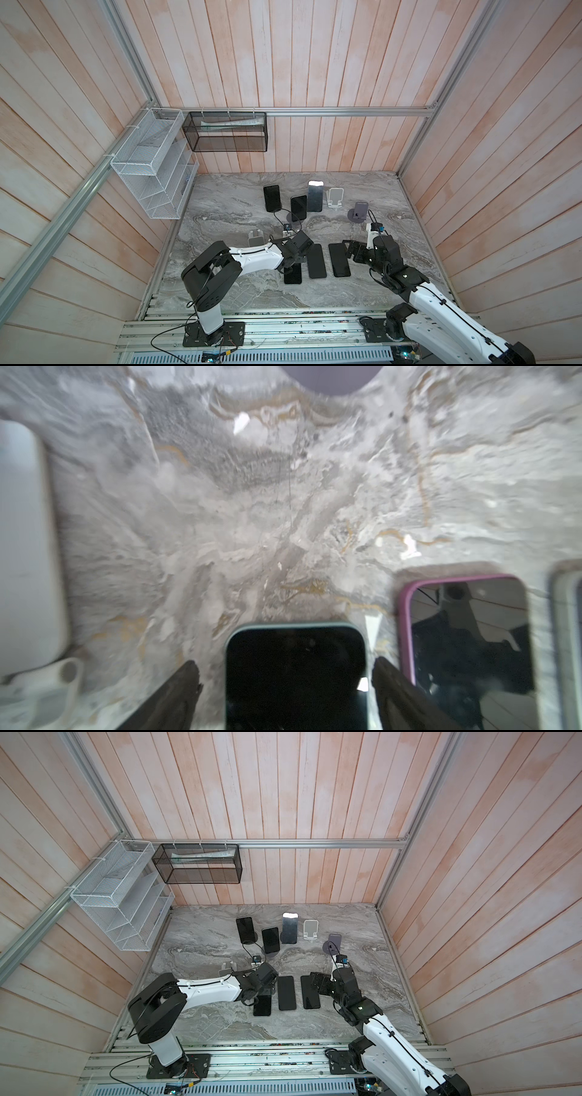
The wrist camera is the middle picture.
tell me up or down in the wrist image to point at the phone seen at (295,684)
Answer: Down
